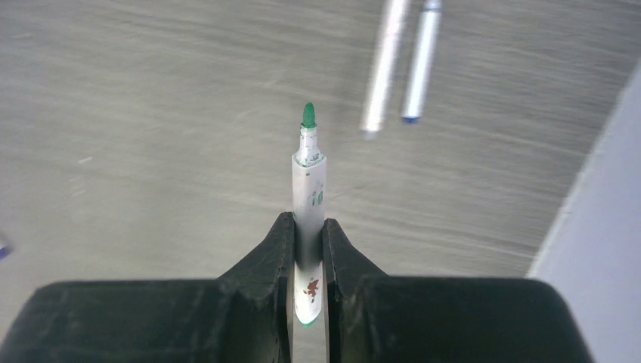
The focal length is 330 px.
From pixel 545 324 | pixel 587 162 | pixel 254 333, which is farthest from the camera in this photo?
pixel 587 162

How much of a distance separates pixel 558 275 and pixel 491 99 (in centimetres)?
16.5

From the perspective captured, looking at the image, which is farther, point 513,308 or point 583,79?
point 583,79

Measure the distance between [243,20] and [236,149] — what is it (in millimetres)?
88

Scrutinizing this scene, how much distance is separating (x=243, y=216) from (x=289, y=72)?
116 mm

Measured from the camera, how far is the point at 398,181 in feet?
0.818

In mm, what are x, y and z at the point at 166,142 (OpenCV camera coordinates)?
(-113, -32, 245)

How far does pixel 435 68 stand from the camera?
221 millimetres

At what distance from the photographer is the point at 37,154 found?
0.251 m

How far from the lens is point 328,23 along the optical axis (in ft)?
0.703

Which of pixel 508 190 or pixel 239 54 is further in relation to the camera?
pixel 508 190

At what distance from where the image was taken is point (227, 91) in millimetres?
231

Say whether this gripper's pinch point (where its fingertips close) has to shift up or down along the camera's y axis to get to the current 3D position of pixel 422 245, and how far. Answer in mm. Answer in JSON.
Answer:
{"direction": "down", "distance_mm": 31}

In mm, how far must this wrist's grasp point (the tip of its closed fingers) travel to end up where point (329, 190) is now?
106

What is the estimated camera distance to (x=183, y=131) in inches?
9.52

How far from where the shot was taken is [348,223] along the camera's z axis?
0.262 metres

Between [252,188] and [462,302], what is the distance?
0.232 metres

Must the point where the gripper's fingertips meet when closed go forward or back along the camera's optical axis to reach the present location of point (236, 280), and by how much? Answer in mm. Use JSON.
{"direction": "back", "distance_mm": 71}

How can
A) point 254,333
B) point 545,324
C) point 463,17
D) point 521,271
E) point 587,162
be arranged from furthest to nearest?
point 521,271, point 587,162, point 463,17, point 254,333, point 545,324

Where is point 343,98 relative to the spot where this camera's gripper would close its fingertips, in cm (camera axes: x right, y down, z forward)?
(2.2, -7.9, 8.1)

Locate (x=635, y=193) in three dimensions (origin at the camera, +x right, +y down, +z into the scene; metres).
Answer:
(0.238, 0.006, 0.242)

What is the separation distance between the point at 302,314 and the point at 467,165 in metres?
0.173

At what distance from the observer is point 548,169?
243 mm

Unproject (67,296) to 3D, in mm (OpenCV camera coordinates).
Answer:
(-25, 11, 33)

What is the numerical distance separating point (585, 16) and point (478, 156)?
0.108m

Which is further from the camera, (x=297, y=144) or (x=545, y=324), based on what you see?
(x=297, y=144)

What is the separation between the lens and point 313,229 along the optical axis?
4.95 inches
